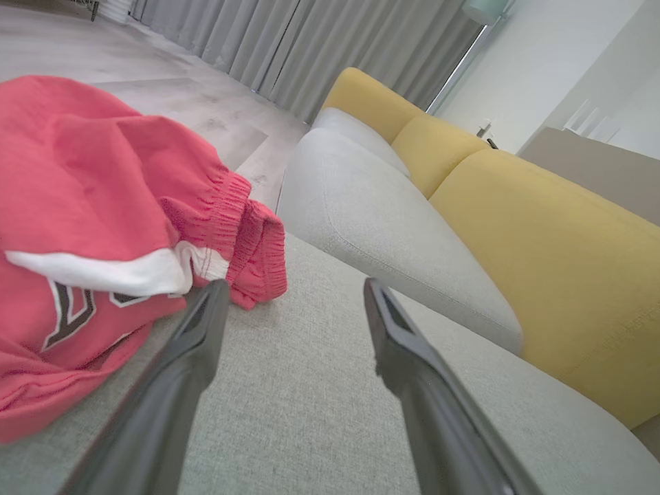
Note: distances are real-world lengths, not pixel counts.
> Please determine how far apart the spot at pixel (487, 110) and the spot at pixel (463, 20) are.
147.0 centimeters.
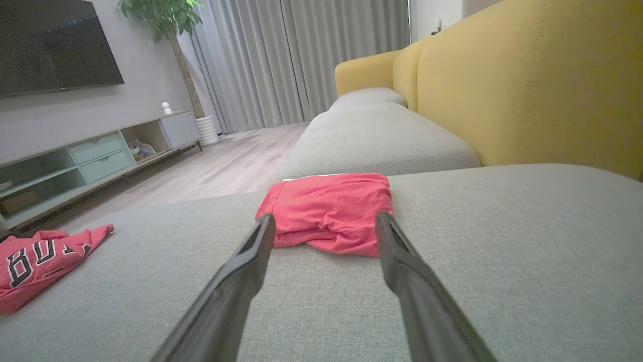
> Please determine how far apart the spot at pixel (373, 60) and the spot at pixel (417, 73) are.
131.9 centimeters.
